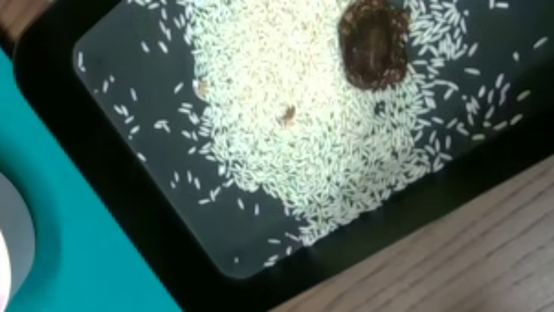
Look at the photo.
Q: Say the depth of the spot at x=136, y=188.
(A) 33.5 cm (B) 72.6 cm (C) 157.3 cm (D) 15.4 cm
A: A
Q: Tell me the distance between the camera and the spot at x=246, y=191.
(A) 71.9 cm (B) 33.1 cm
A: B
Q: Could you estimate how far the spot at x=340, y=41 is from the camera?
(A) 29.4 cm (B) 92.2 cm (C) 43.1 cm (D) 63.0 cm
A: A
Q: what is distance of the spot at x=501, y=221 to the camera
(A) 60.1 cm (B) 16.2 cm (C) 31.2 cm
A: C
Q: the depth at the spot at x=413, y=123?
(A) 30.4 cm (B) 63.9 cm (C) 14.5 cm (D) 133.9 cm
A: A
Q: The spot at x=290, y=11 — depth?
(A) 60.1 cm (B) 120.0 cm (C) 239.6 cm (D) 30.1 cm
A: D
